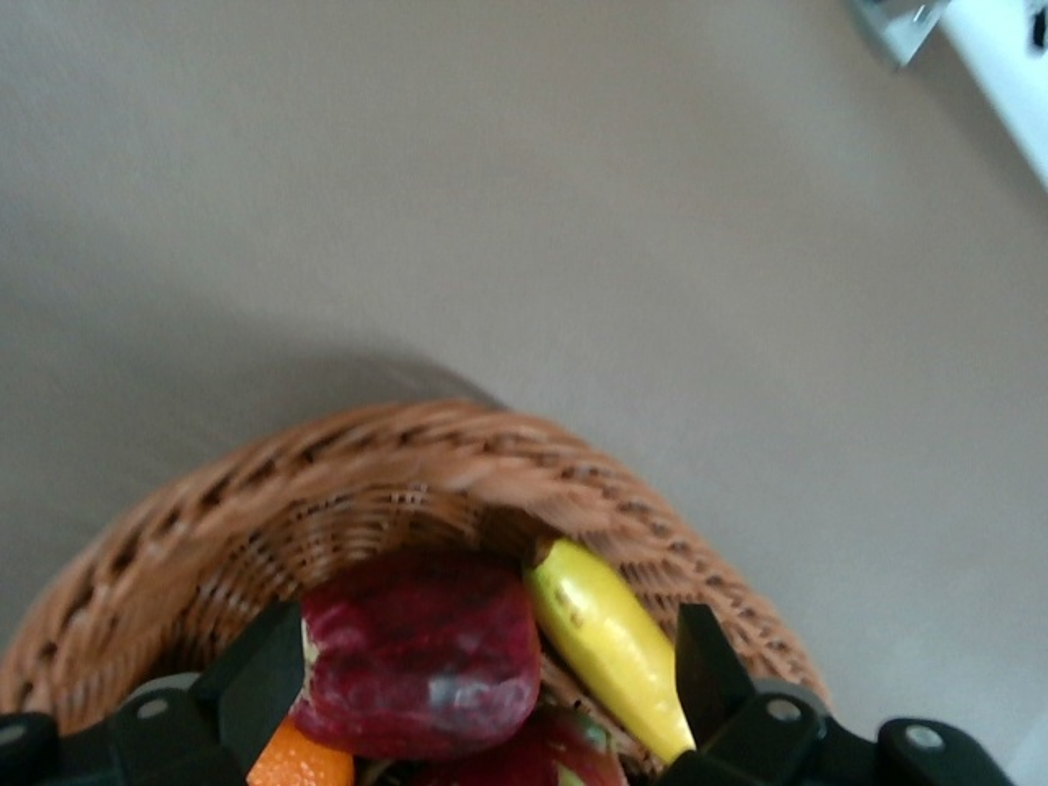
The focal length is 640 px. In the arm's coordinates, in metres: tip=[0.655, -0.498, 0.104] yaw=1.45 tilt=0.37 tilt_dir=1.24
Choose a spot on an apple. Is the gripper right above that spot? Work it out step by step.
Apple: at (421, 657)
Going straight down, the gripper lands at: (439, 557)
Error right in the picture ≈ -0.013 m
Error up in the picture ≈ -0.021 m
Picture right, in the arm's axes = (cos(yaw), sin(yaw)) = (cos(1.45), sin(1.45)) = (0.121, 0.993)
Picture up, in the arm's axes = (-sin(yaw), cos(yaw)) = (-0.993, 0.121)
Move = error right × picture right + error up × picture up = -0.013 × (0.121, 0.993) + (-0.021) × (-0.993, 0.121) = (0.019, -0.015) m
New position = tip + move = (0.655, -0.498) + (0.019, -0.015) = (0.674, -0.513) m
Length of the move = √(0.019² + (-0.015)²) = 0.024 m
Lined up (within 0.02 m)? 0.024 ≥ 0.02, so no
